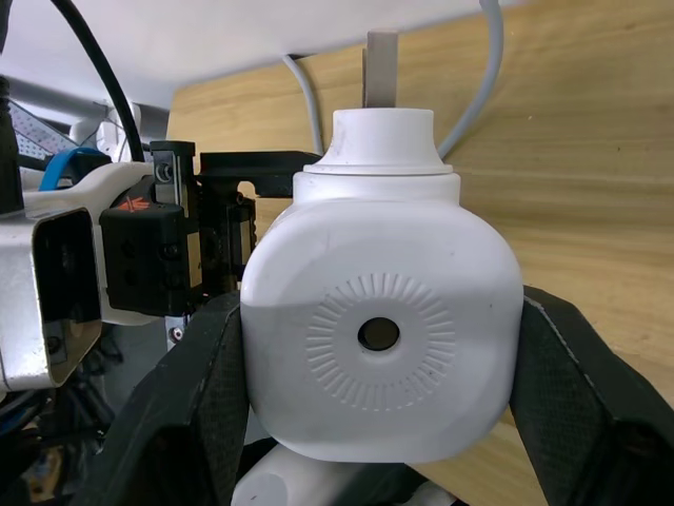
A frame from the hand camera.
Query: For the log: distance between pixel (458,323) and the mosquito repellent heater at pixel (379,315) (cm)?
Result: Approx. 1.5 centimeters
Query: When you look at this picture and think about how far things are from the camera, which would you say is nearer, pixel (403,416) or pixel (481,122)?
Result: Pixel (403,416)
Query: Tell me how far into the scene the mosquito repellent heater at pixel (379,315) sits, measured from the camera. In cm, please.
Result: Approx. 8.0 centimeters
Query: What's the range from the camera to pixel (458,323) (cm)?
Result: Approx. 7.9 centimeters
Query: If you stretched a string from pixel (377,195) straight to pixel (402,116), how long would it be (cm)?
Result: Approx. 1.6 centimeters
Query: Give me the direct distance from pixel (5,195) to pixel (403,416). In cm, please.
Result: Approx. 10.9 centimeters
